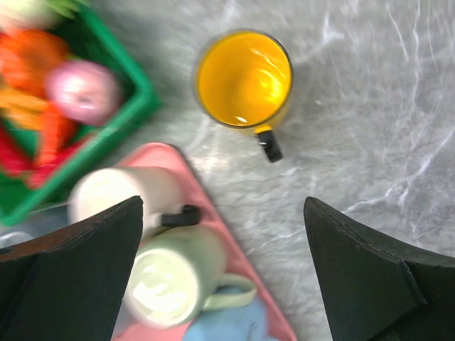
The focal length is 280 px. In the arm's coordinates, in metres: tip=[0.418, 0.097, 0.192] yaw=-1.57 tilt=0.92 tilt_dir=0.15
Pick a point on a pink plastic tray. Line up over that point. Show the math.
Pink plastic tray: pixel (163, 155)
Going straight down, the gripper lands at: (261, 189)
Offset right in the picture ≈ -0.119 m
Offset up in the picture ≈ 0.042 m
Picture right, in the arm's axes = (cos(yaw), sin(yaw)) = (cos(-1.57), sin(-1.57)) = (0.001, -1.000)
Picture up, in the arm's axes = (-sin(yaw), cos(yaw)) = (1.000, 0.001)
Move = offset right × picture right + offset up × picture up = -0.119 × (0.001, -1.000) + 0.042 × (1.000, 0.001) = (0.042, 0.119) m
New position = tip + move = (0.418, 0.097) + (0.042, 0.119) = (0.460, 0.216) m
Distance to move = √(0.042² + 0.119²) = 0.126 m
Lined up to begin with (within 0.02 m)? 0.126 ≥ 0.02, so no
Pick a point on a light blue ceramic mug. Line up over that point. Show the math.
Light blue ceramic mug: pixel (244, 323)
Going straight down, the gripper lands at: (261, 189)
Offset right in the picture ≈ -0.009 m
Offset up in the picture ≈ -0.123 m
Picture right, in the arm's axes = (cos(yaw), sin(yaw)) = (cos(-1.57), sin(-1.57)) = (0.001, -1.000)
Picture up, in the arm's axes = (-sin(yaw), cos(yaw)) = (1.000, 0.001)
Move = offset right × picture right + offset up × picture up = -0.009 × (0.001, -1.000) + (-0.123) × (1.000, 0.001) = (-0.123, 0.009) m
New position = tip + move = (0.418, 0.097) + (-0.123, 0.009) = (0.295, 0.106) m
Distance to move = √((-0.123)² + 0.009²) = 0.123 m
Lined up to begin with (within 0.02 m)? 0.123 ≥ 0.02, so no
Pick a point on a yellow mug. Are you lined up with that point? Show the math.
Yellow mug: pixel (244, 71)
Going straight down, the gripper lands at: (261, 189)
Offset right in the picture ≈ -0.015 m
Offset up in the picture ≈ 0.134 m
Picture right, in the arm's axes = (cos(yaw), sin(yaw)) = (cos(-1.57), sin(-1.57)) = (0.001, -1.000)
Picture up, in the arm's axes = (-sin(yaw), cos(yaw)) = (1.000, 0.001)
Move = offset right × picture right + offset up × picture up = -0.015 × (0.001, -1.000) + 0.134 × (1.000, 0.001) = (0.134, 0.015) m
New position = tip + move = (0.418, 0.097) + (0.134, 0.015) = (0.552, 0.112) m
Distance to move = √(0.134² + 0.015²) = 0.135 m
Lined up (within 0.02 m)? 0.135 ≥ 0.02, so no
